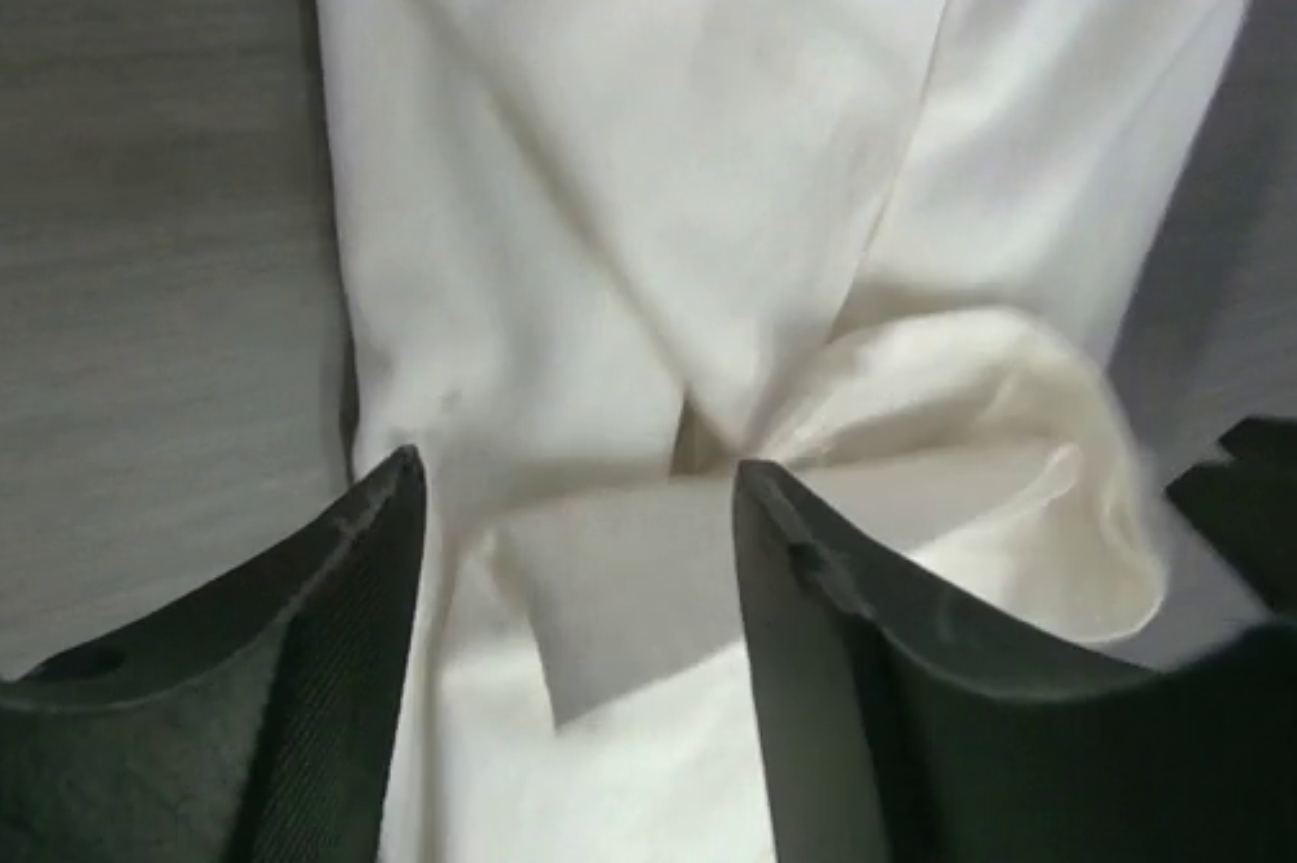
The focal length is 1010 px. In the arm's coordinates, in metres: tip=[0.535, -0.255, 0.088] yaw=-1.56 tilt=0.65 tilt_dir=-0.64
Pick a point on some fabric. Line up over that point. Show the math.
Fabric: pixel (774, 57)
Where the gripper would land: (474, 346)
Error right in the image ≈ 0.058 m
Error up in the image ≈ 0.051 m
Image right, in the arm's axes = (cos(yaw), sin(yaw)) = (cos(-1.56), sin(-1.56)) = (0.011, -1.000)
Image up, in the arm's axes = (-sin(yaw), cos(yaw)) = (1.000, 0.011)
Move = error right × image right + error up × image up = 0.058 × (0.011, -1.000) + 0.051 × (1.000, 0.011) = (0.052, -0.057) m
Goal = tip + move = (0.535, -0.255) + (0.052, -0.057) = (0.587, -0.312) m
Distance to move = √(0.052² + (-0.057)²) = 0.077 m
Lined up before moving (within 0.02 m)? 0.077 ≥ 0.02, so no
